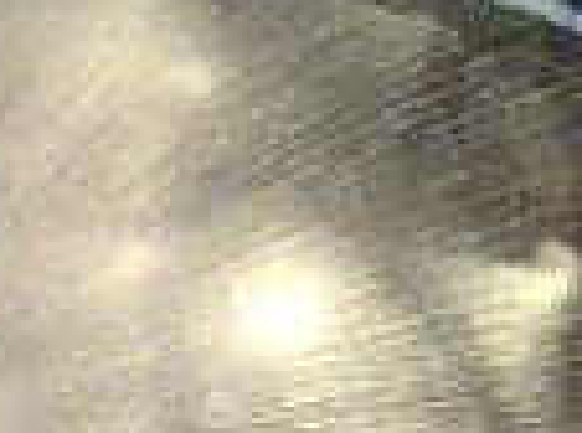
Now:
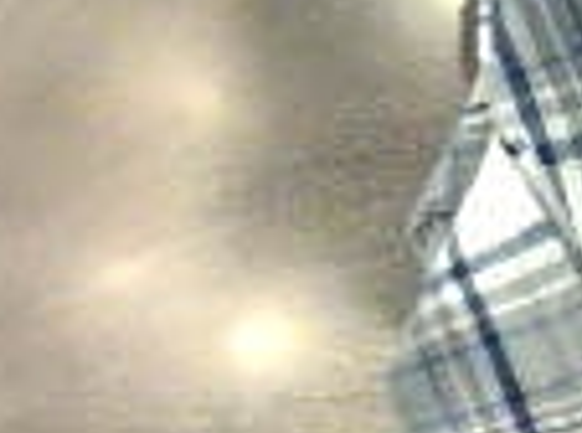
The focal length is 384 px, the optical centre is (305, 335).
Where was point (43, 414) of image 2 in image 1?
out of view
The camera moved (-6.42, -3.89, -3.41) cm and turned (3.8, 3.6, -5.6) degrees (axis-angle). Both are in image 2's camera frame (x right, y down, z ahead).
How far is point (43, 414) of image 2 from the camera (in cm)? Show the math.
Same point in image 1: out of view, so can't triangulate
Depth by eye ≈ 21.1 cm
